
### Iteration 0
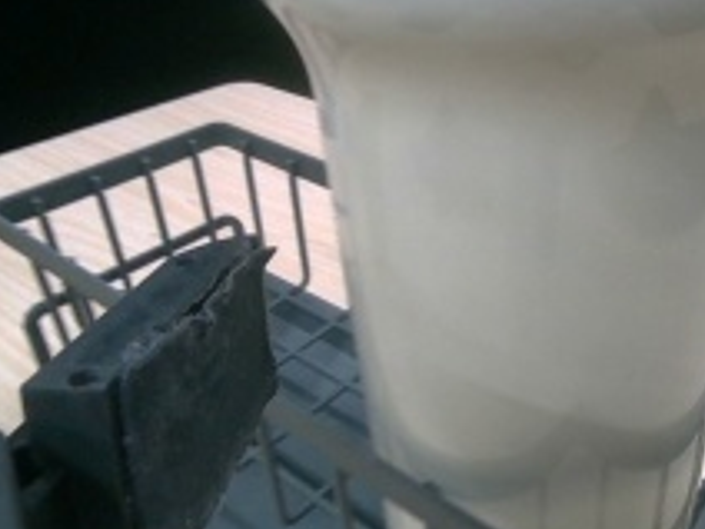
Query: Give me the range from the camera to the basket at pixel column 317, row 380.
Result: About 10.6 inches from the camera.

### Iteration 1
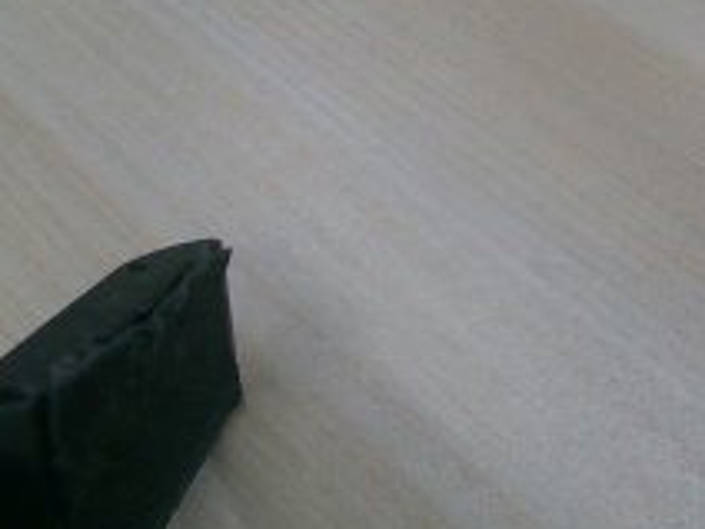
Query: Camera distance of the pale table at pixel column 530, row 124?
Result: I'd say 4.6 inches.
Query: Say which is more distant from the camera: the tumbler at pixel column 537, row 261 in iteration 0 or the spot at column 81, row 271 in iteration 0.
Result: Probably the spot at column 81, row 271 in iteration 0.
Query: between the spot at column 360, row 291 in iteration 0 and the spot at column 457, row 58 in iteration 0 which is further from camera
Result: The spot at column 360, row 291 in iteration 0 is further.
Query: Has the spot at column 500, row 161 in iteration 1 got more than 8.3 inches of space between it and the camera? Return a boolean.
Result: false
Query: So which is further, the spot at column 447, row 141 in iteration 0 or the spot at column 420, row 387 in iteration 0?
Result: Probably the spot at column 420, row 387 in iteration 0.
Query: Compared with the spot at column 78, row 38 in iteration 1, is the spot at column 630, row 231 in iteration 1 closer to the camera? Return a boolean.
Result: true
